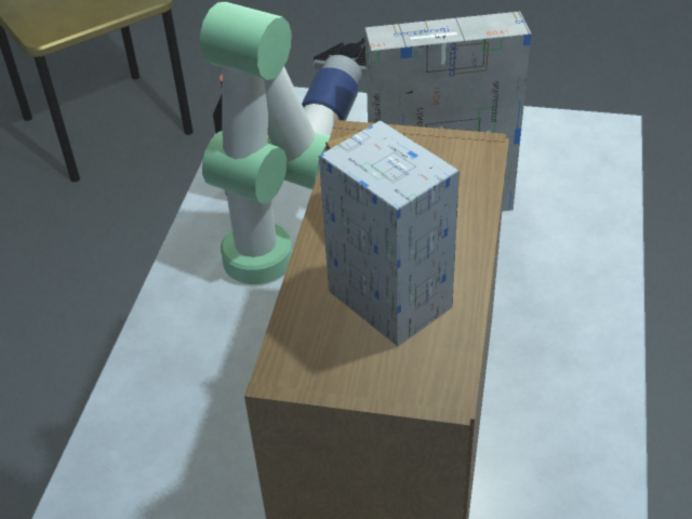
**How far back from the lens is the spot at column 468, row 382?**
approx. 0.84 meters

**How far is the box seen at column 389, row 229 from me, looking through this camera?**
approx. 0.78 meters

**is the spot at column 356, row 399 more distant from the lens than the spot at column 572, row 255
Return a boolean.**
false

**How far into the scene is the spot at column 167, row 367, counting from the camera?**
approx. 1.24 meters

**How far back from the lens is the spot at column 5, row 21?**
approx. 2.75 meters

